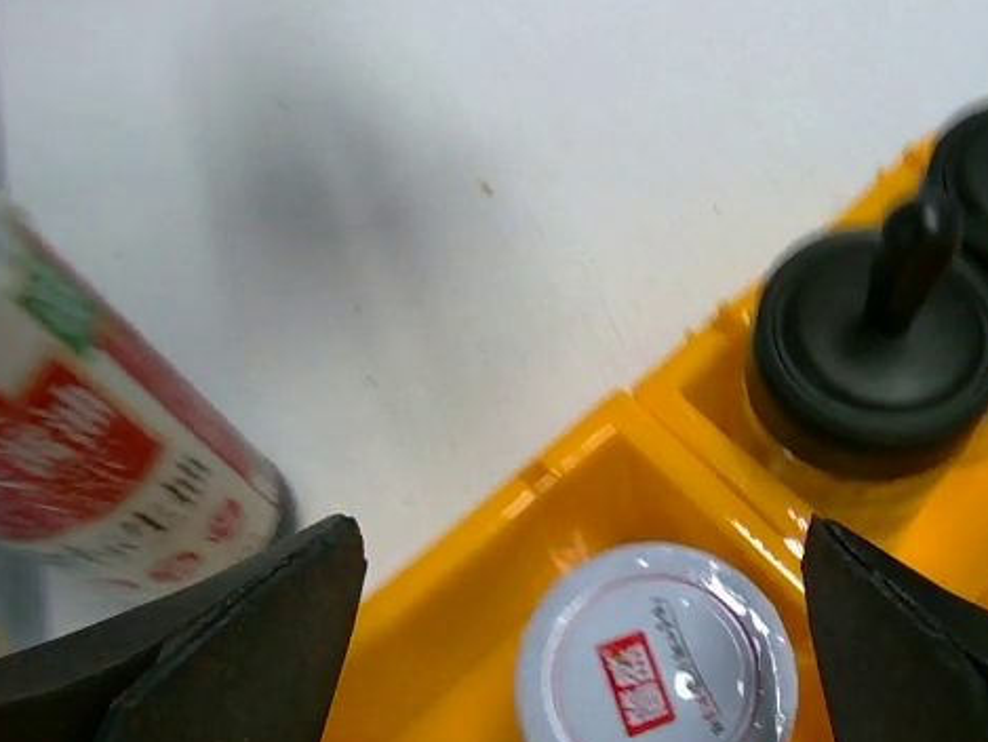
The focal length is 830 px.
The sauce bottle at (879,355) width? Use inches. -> 2.3 inches
